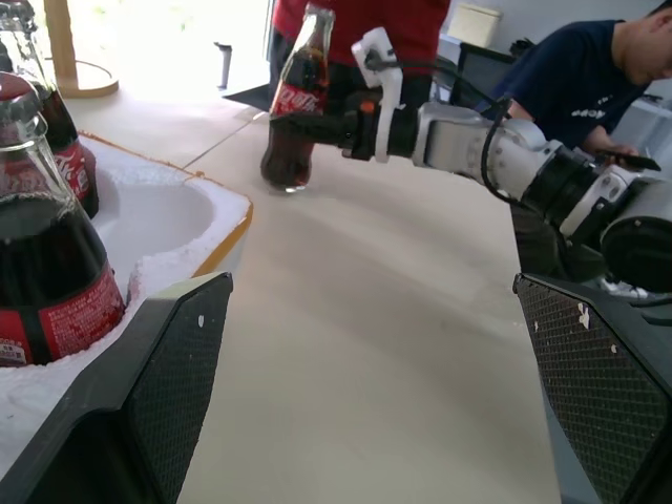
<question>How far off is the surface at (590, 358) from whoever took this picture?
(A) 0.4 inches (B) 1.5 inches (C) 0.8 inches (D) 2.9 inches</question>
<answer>(D) 2.9 inches</answer>
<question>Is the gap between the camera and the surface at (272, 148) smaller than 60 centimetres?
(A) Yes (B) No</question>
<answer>(A) Yes</answer>
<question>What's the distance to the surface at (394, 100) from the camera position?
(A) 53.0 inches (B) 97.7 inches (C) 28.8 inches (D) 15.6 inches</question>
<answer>(D) 15.6 inches</answer>
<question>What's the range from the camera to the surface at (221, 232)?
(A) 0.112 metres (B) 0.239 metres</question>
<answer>(B) 0.239 metres</answer>
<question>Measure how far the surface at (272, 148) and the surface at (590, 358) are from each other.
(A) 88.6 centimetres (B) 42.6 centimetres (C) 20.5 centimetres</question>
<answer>(B) 42.6 centimetres</answer>
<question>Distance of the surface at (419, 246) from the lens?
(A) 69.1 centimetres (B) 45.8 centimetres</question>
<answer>(B) 45.8 centimetres</answer>
